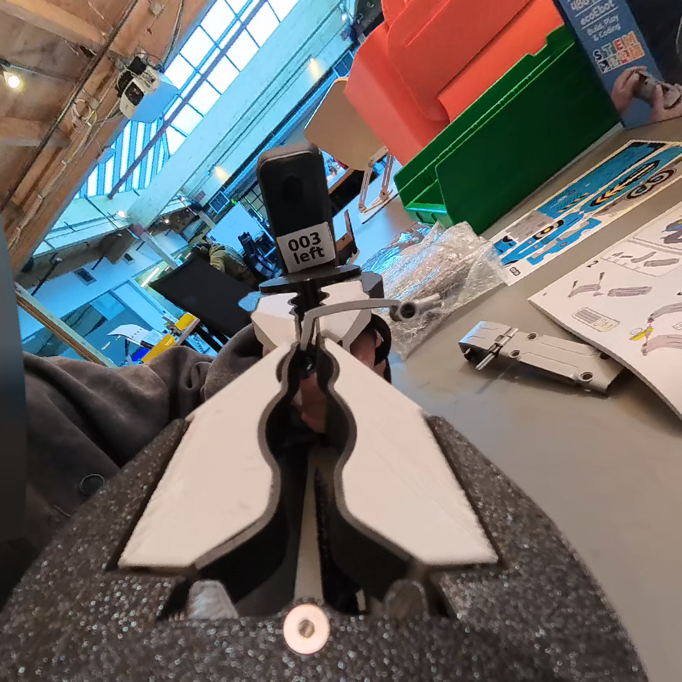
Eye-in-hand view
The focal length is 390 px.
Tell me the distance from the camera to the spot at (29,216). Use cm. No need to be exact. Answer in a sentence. I'd say 461 cm.
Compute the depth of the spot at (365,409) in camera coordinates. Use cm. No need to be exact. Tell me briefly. Roughly 10 cm.
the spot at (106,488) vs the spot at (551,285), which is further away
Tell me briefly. Looks like the spot at (551,285).
